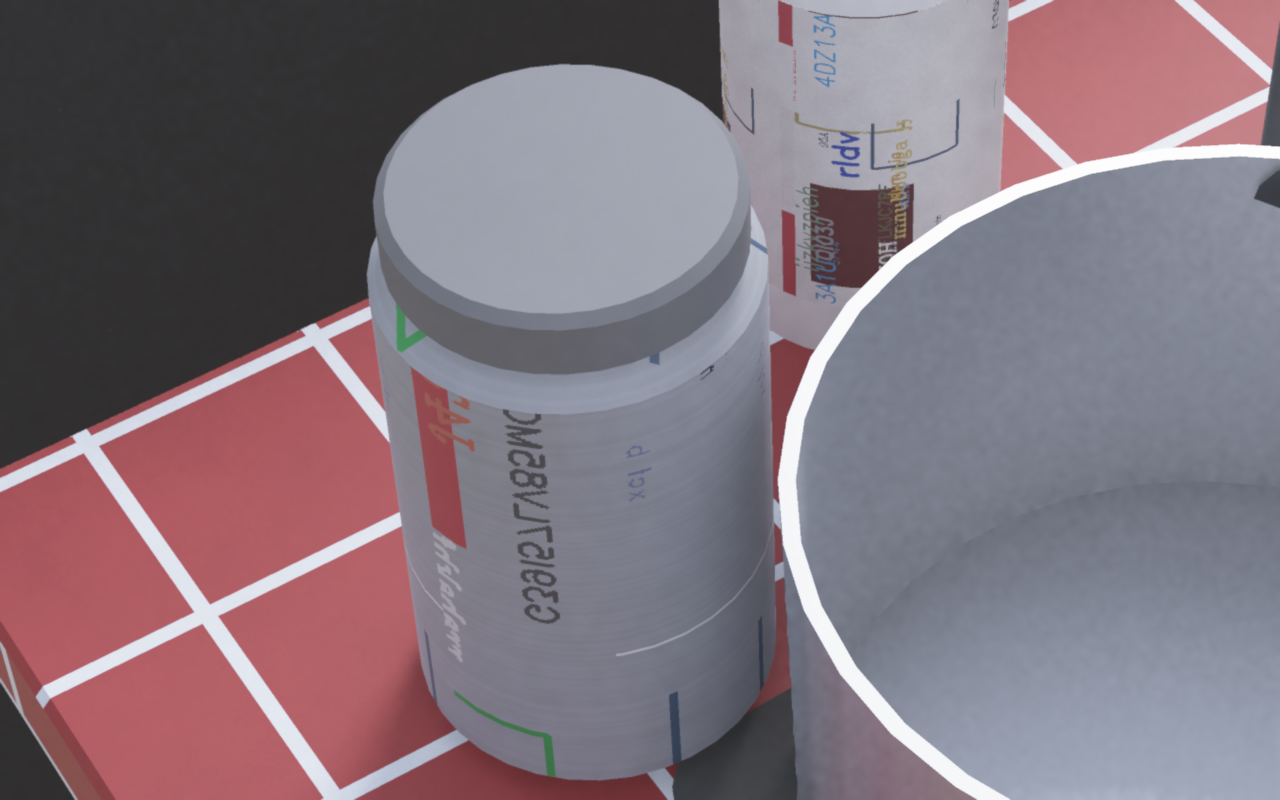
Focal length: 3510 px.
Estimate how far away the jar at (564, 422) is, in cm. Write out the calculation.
Physical span ≈ 7.0 cm
Opposite edges: (387, 426), (771, 418)
Span in pixels = √((771 − 387)² + (426 − 418)²) = 384 px
Distance from the camera = focal length × physical span / span in pixels = 3510 × 7.0 / 384 = 64.0 cm
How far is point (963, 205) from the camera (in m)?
0.739
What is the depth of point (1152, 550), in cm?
71.5
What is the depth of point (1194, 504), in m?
0.723
